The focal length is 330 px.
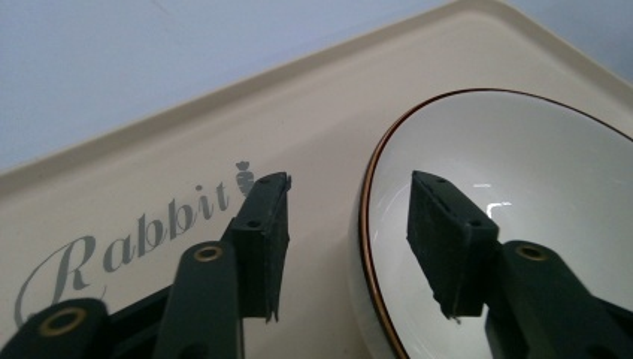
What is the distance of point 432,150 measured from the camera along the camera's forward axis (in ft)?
0.414

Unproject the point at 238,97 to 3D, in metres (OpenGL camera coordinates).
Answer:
(-0.043, 0.044, -0.176)

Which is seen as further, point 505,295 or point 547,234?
point 547,234

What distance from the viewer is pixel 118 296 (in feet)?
0.402

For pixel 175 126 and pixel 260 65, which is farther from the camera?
pixel 260 65

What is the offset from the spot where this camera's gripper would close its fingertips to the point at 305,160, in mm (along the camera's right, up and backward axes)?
(-15, 17, -53)

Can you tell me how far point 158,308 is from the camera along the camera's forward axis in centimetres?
6.4

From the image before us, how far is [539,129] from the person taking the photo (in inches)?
4.78

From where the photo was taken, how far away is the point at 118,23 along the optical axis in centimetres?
20.2

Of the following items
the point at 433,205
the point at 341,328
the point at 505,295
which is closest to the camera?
the point at 505,295

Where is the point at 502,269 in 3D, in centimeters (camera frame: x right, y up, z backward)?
(3.7, -1.8, -6.5)

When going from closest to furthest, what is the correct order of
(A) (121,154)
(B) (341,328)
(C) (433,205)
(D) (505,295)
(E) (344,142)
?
(D) (505,295)
(C) (433,205)
(B) (341,328)
(A) (121,154)
(E) (344,142)

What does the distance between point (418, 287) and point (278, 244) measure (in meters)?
0.085

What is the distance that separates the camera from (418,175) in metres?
0.094

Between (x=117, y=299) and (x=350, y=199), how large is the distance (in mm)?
105

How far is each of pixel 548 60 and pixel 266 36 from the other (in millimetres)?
212

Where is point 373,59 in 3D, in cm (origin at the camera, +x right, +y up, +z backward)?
(3.8, 8.1, -21.6)

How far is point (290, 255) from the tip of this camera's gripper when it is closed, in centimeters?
4.2

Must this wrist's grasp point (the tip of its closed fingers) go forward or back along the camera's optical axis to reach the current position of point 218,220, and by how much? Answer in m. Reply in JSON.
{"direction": "forward", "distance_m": 0.030}

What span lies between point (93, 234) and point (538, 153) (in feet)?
0.601

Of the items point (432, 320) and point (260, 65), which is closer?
point (432, 320)

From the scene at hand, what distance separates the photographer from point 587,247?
0.130 meters

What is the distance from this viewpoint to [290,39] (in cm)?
21.7

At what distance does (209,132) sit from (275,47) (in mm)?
81

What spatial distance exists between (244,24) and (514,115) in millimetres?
177

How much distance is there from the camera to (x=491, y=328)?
6.8 centimetres

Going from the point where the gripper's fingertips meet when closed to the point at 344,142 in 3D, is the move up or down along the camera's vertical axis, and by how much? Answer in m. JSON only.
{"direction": "up", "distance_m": 0.027}
